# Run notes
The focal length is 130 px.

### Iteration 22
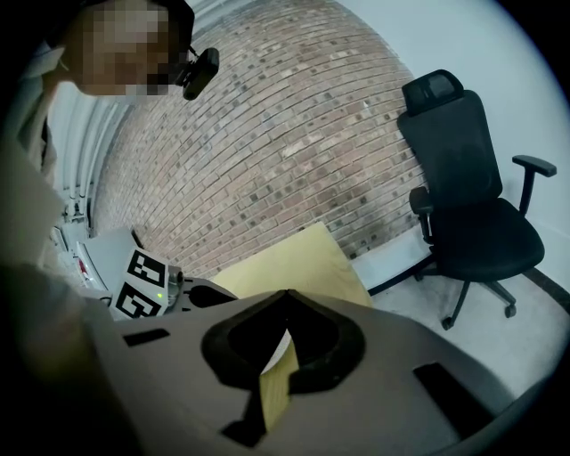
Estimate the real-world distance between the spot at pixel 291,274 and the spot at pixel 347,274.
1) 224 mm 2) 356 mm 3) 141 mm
3
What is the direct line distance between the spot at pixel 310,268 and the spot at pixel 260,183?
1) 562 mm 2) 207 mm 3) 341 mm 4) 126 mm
1

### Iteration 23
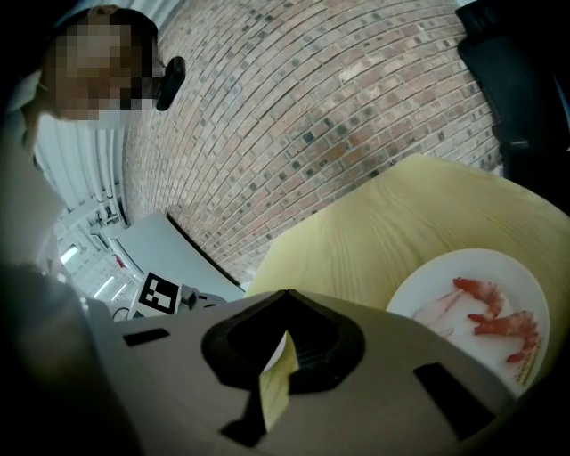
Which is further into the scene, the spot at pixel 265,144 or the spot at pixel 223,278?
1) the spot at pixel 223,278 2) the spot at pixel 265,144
1
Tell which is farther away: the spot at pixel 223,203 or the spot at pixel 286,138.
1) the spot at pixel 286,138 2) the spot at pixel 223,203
2
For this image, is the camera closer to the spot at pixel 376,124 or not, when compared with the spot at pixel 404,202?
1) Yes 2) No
2
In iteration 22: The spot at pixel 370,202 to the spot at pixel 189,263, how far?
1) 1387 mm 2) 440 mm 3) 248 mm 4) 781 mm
1
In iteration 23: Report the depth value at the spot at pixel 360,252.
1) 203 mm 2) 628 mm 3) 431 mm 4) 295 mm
1

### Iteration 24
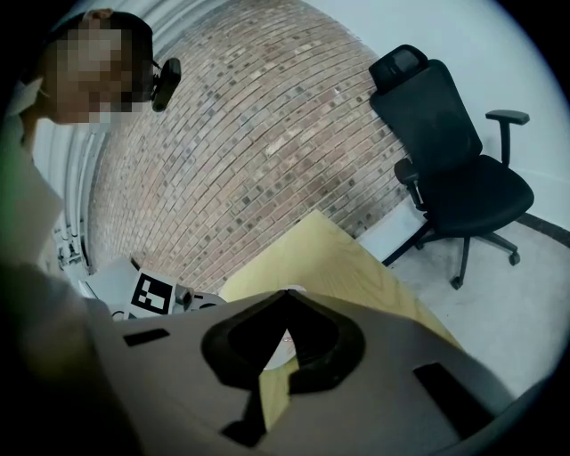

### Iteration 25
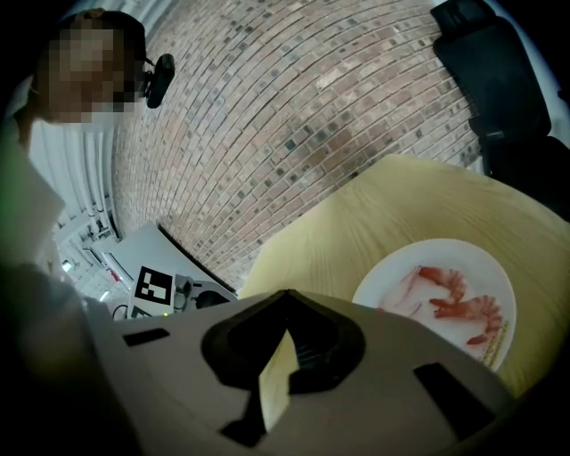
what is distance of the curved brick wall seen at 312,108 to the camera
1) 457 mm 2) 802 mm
1
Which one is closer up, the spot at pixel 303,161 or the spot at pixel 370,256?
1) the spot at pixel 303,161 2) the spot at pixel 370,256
2
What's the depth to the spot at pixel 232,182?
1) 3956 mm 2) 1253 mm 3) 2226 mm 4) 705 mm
4
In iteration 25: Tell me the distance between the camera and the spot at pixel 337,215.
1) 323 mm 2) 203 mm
1
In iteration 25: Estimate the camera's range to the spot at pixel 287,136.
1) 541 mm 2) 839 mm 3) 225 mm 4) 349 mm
1
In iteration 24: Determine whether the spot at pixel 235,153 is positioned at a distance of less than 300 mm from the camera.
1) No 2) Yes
1
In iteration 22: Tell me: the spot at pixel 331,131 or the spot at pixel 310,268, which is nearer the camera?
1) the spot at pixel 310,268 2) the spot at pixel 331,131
1
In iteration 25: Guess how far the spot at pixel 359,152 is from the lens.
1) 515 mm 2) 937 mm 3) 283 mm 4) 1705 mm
1
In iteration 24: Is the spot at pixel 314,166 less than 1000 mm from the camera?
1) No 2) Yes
2
